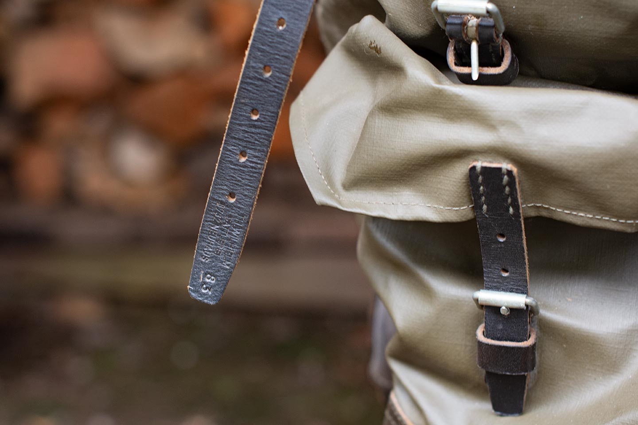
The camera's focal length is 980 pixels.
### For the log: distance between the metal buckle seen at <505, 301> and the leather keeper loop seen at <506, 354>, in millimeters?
25

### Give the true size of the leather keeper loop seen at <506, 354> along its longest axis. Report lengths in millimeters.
26

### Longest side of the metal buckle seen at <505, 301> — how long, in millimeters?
31

